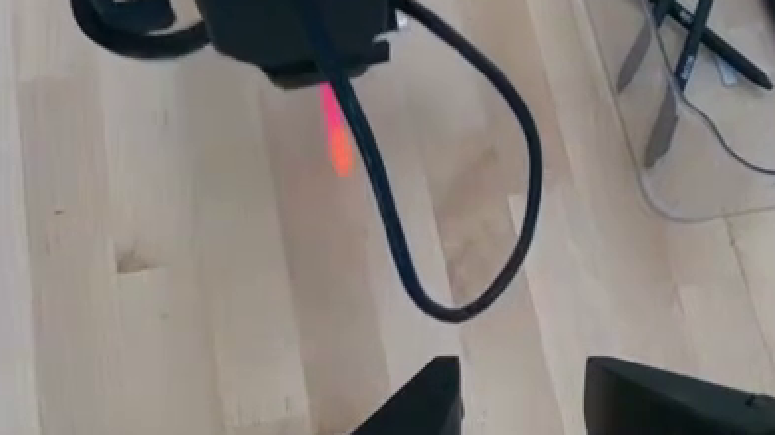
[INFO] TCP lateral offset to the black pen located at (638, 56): Right: 11.8 centimetres.
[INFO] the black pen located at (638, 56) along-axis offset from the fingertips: 38.4 centimetres.
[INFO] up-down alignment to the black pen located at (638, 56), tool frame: Up: 4.2 centimetres.
